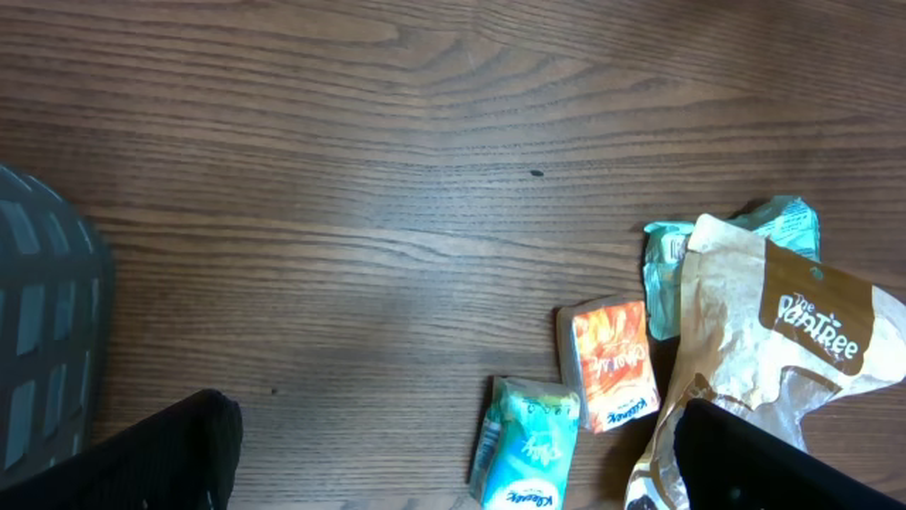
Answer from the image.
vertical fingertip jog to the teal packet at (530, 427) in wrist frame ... down by 12.8 centimeters
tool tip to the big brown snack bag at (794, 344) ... 25.2 centimeters
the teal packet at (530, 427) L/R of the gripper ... right
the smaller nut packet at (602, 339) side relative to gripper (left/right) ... right
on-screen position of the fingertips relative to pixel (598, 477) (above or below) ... above
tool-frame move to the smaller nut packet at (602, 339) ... right by 8.9 centimeters, down by 9.5 centimeters, forward by 15.7 centimeters
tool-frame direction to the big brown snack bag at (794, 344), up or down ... down
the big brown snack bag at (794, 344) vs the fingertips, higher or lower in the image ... higher
